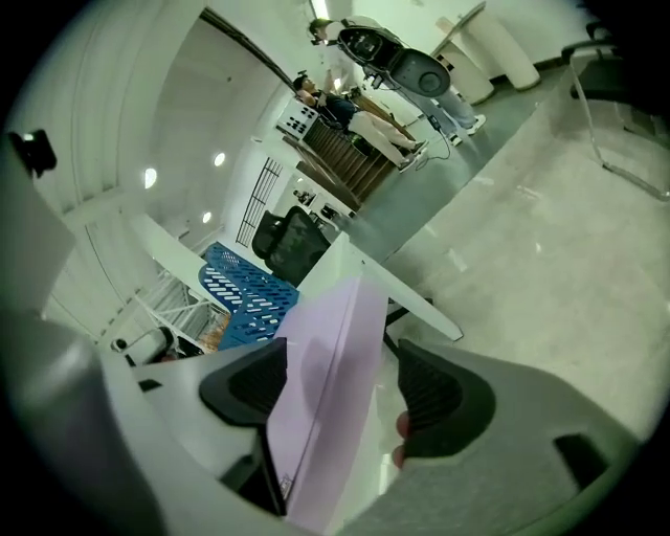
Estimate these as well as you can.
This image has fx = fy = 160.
Who's farther from the camera here, the spot at pixel (326,201) or the spot at pixel (232,219)?
the spot at pixel (232,219)
Looking at this photo, what's the depth of the spot at pixel (245,294) in cm? No need to be exact. Say it as you would aloud.
thirty-four centimetres
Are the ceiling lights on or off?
The ceiling lights are on.
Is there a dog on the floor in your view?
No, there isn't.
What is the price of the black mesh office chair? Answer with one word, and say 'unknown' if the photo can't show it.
Unknown
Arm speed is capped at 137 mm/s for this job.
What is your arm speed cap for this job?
137 mm/s
